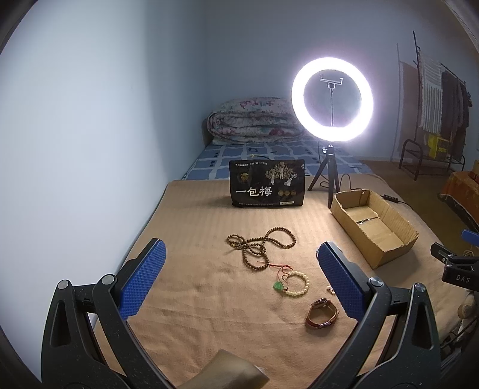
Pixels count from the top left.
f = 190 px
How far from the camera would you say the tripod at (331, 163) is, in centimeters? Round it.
55

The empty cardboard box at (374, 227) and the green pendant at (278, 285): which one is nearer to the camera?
green pendant

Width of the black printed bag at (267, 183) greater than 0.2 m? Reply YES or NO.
NO

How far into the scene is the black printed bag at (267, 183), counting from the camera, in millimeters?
576

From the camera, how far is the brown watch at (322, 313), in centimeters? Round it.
27

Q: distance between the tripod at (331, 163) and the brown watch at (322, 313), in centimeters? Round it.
45

